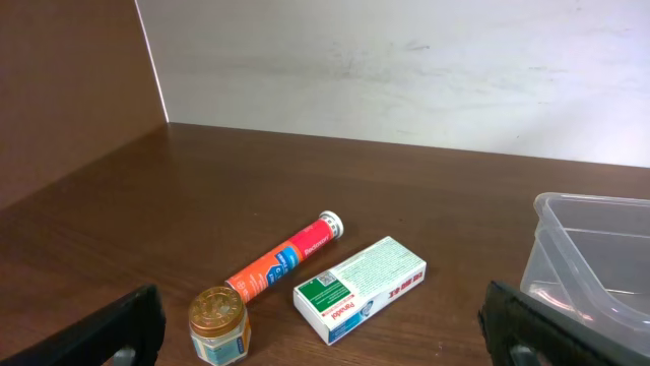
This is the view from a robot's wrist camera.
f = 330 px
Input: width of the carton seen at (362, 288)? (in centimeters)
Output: 5.2 cm
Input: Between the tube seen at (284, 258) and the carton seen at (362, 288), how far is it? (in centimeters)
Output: 8.2 cm
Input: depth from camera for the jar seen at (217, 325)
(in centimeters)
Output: 22.9 cm
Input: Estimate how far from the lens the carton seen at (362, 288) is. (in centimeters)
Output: 28.5 cm
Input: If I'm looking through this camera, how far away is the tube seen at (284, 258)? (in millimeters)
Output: 322 mm
